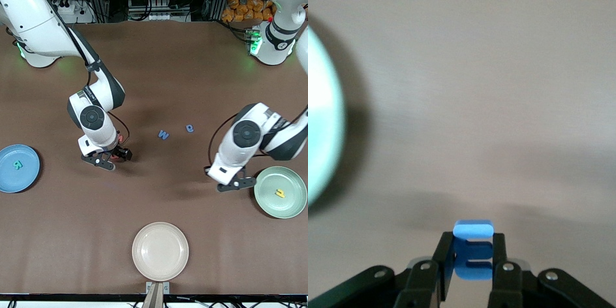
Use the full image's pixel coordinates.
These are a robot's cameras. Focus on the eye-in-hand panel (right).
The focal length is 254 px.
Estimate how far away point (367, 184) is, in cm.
22.8
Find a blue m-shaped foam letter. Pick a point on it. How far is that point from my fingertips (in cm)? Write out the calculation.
Where the fingertips would meet: at (472, 254), depth ≈ 16.4 cm
Blue m-shaped foam letter: at (472, 230), depth ≈ 14.9 cm
Ahead = object depth - fingertip depth = 14.9 - 16.4 = -1.5 cm
Right of the fingertips ≈ 0.0 cm
Down from the fingertips ≈ -2.1 cm
Straight-line distance = sqrt(ahead^2 + right^2 + down^2) = sqrt((-1.5)^2 + 0.0^2 + (-2.1)^2) = 2.6 cm
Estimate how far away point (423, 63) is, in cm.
21.3
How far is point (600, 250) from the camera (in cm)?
23.2
